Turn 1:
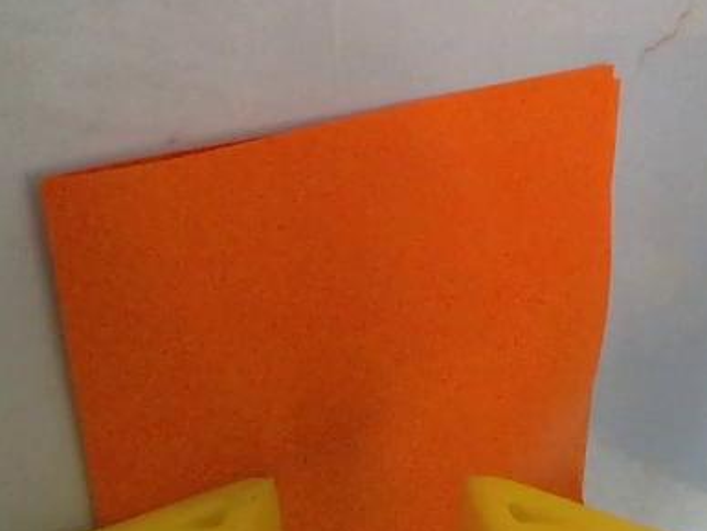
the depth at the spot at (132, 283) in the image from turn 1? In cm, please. Approx. 7.3cm.
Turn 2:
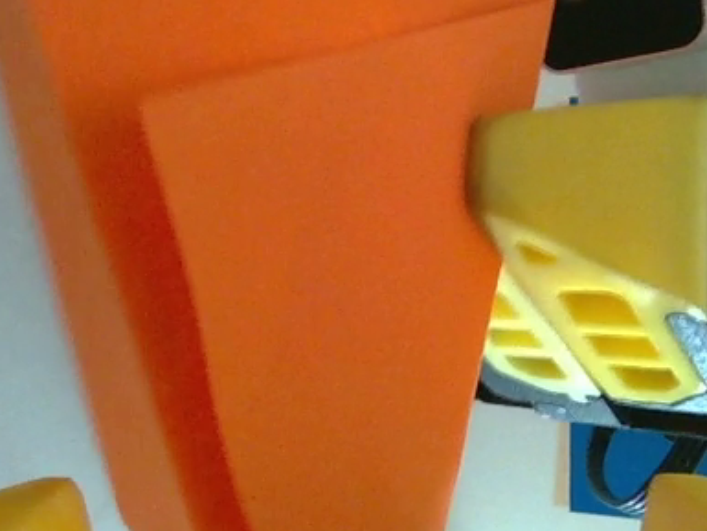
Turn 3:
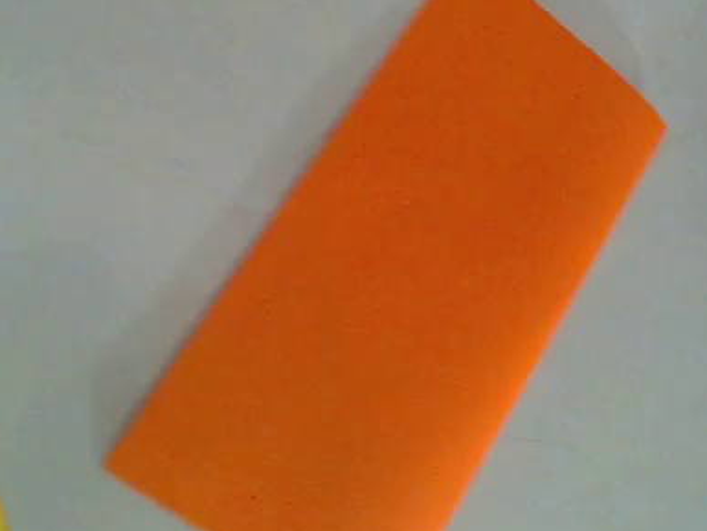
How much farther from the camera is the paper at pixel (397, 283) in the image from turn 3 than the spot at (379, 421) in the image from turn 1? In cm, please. 11.7cm.
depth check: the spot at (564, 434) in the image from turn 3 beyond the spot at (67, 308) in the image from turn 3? Yes.
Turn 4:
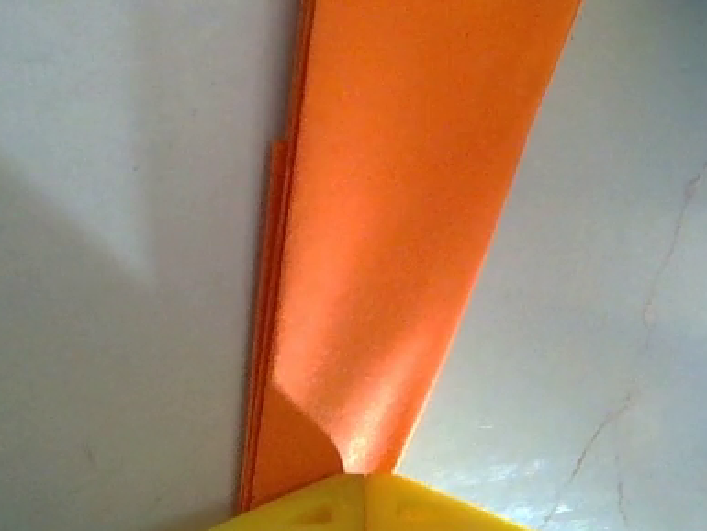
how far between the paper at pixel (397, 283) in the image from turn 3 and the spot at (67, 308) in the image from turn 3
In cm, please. Approx. 9.5cm.
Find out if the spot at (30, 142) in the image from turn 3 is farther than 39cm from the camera No.
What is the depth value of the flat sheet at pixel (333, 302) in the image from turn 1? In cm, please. Approx. 9.2cm.
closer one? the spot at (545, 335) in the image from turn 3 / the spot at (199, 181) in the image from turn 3 The spot at (199, 181) in the image from turn 3.
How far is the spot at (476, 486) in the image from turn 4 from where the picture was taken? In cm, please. Approx. 11.6cm.
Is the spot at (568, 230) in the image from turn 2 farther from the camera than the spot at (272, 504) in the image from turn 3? No.
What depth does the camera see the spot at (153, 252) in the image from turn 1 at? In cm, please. Approx. 7.3cm.
